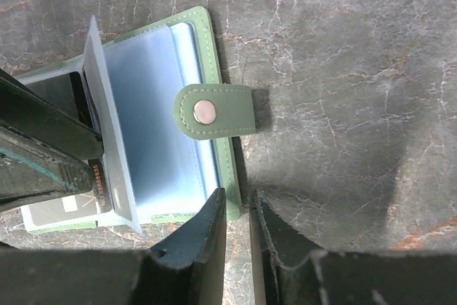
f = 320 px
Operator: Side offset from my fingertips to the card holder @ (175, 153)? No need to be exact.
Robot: The left/right displacement of the card holder @ (175, 153) relative to the tool tip is 32 mm to the left.
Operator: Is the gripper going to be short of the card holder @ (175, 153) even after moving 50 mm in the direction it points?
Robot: no
